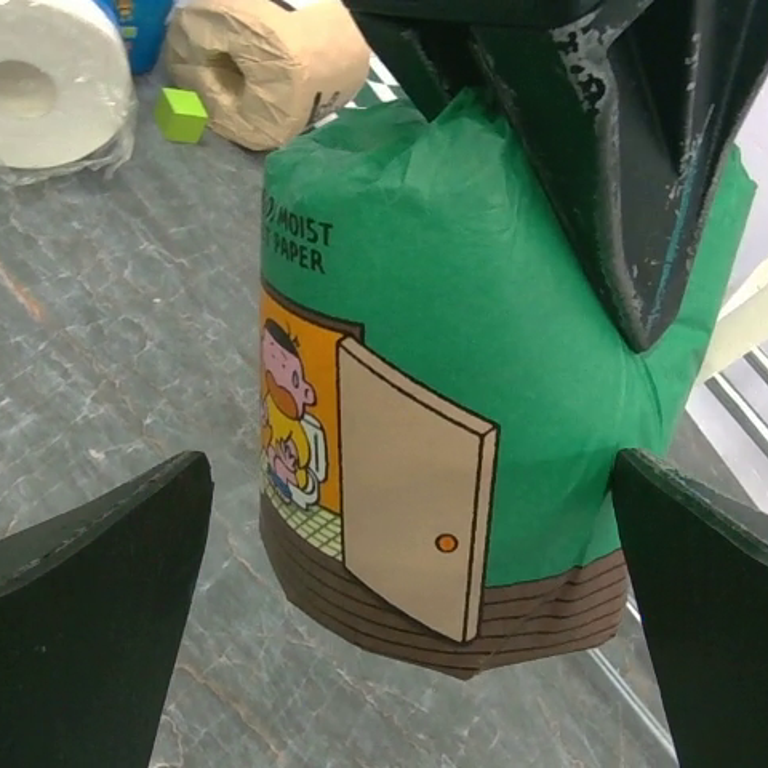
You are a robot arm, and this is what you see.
From the camera's view, which side of the small green block near (183, 119), left or right, is farther from the gripper?

left

Seen from the wrist camera, if a straight sideways move brings the gripper against the roll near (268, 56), which side of the roll, right or left, gets touched?

right

